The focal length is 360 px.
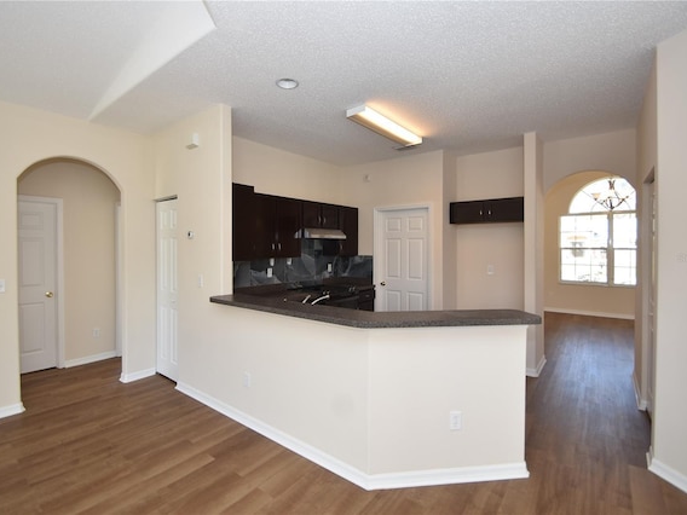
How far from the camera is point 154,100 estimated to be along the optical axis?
303 centimetres

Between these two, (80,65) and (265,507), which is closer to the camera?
(265,507)

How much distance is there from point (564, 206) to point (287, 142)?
264 inches

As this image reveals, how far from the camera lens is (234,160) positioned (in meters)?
4.16

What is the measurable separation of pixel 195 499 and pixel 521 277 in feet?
13.7

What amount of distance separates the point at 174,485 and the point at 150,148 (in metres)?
3.40

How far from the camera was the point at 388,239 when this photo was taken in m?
5.26

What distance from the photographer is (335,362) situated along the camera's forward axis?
2.35 m

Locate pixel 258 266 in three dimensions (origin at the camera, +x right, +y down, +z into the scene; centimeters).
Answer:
(-108, 11, 448)

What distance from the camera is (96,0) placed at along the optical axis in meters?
2.14

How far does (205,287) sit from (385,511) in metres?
2.33

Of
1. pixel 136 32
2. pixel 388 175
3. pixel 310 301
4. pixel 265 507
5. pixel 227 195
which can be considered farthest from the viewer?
pixel 388 175

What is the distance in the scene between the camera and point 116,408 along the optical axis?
10.5 feet

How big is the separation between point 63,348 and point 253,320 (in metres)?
3.03

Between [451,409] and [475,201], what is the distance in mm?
3140

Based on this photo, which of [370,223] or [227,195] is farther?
[370,223]

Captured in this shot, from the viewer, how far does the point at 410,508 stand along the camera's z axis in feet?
6.58

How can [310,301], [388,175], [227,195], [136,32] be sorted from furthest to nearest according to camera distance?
[388,175] → [310,301] → [227,195] → [136,32]

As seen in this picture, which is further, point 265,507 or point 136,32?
point 136,32

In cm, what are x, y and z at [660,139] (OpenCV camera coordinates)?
(197, -73, 228)

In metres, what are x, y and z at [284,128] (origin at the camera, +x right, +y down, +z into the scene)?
(-0.63, -1.38, 3.82)

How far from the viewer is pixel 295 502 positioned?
80.3 inches

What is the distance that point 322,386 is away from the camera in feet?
7.95
